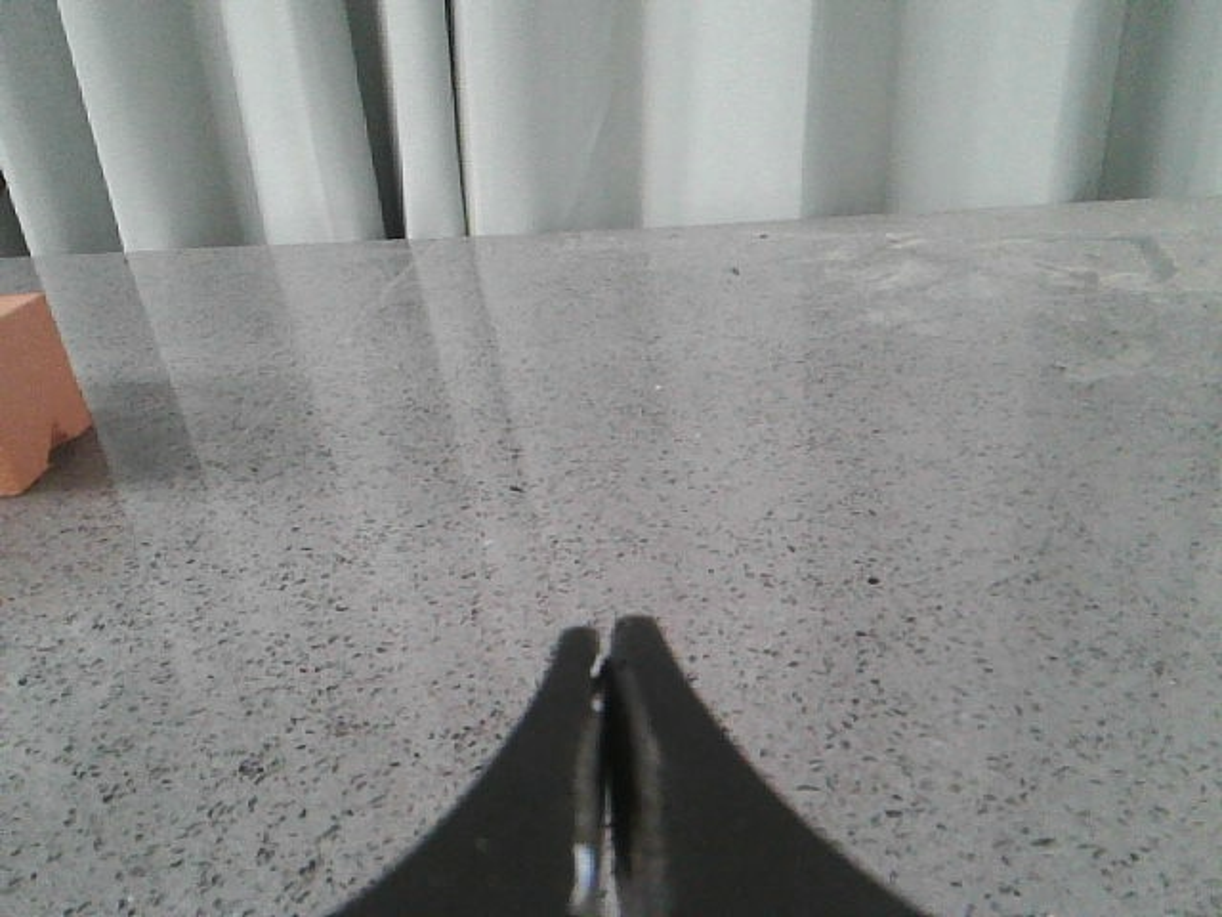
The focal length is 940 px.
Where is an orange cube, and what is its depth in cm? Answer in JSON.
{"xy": [44, 411], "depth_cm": 37.1}
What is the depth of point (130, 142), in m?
0.648
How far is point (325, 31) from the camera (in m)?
0.609
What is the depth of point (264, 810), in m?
0.208
